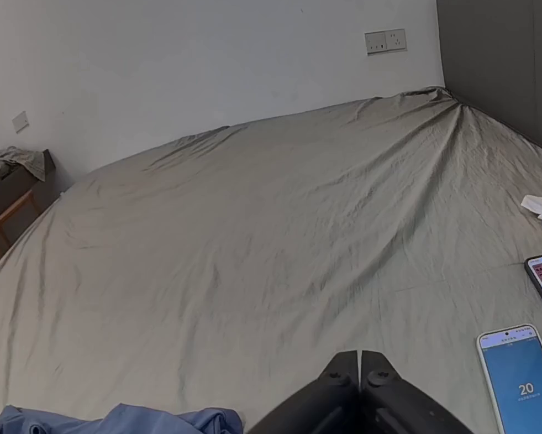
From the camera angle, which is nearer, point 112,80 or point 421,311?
point 421,311

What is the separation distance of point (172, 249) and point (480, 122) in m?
0.909

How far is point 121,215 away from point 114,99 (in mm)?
901

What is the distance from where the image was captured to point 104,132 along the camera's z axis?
1.596 metres

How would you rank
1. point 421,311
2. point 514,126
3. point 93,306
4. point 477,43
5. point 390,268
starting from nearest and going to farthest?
1. point 421,311
2. point 390,268
3. point 93,306
4. point 514,126
5. point 477,43

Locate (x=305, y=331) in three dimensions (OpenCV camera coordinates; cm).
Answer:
(3.8, 14.2, 37.3)

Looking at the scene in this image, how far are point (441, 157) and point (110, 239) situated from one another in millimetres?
870

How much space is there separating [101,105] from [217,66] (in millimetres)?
703

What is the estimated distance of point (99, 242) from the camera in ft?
2.666

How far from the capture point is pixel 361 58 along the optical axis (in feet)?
3.973

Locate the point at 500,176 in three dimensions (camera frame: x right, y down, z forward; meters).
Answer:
(0.454, -0.086, 0.508)

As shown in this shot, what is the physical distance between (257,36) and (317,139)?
0.642 metres

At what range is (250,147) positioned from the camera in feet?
3.587

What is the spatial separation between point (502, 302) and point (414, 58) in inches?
48.39

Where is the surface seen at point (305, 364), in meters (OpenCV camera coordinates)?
(0.032, 0.167, 0.334)

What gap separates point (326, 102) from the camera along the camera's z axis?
134.3cm

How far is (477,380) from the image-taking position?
0.237 m

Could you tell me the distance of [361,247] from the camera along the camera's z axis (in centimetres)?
47.0

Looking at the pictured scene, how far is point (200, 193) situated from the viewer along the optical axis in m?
0.861

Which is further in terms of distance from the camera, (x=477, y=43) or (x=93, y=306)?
(x=477, y=43)

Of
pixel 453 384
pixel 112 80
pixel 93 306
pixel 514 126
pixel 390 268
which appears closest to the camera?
pixel 453 384

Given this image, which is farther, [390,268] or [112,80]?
[112,80]

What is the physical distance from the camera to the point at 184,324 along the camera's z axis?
0.452 metres
